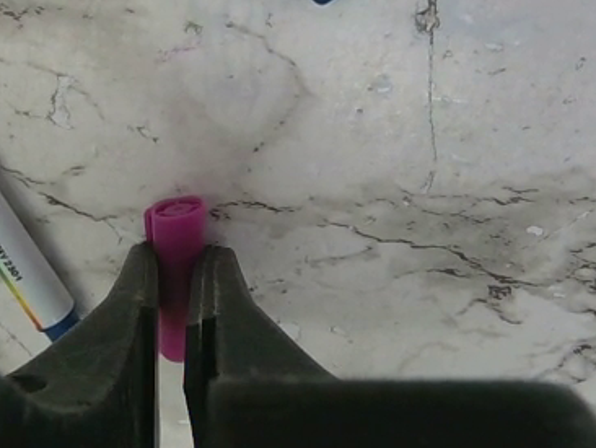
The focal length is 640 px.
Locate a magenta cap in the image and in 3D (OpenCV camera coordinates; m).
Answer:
[175, 222], at (-0.026, 0.000, 0.134)

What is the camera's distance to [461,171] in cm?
14.4

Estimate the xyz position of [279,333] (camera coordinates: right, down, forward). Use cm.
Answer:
(-0.3, 1.6, 9.4)

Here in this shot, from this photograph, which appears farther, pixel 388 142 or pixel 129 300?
pixel 388 142

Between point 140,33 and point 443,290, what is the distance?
0.093 metres

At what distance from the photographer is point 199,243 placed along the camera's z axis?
0.457ft

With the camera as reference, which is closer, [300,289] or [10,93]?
[10,93]

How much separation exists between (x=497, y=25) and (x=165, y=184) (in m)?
0.076

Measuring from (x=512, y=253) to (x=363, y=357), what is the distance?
0.148 ft

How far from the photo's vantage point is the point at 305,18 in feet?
0.407

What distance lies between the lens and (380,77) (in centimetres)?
13.2

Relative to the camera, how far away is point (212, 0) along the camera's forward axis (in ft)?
0.396

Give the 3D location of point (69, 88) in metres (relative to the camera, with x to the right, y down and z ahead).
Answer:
(-0.048, -0.028, 0.127)

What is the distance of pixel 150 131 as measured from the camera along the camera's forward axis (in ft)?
0.438

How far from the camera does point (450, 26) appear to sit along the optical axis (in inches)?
5.01

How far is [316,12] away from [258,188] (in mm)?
40

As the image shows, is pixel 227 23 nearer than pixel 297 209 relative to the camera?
Yes

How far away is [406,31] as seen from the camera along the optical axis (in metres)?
0.127
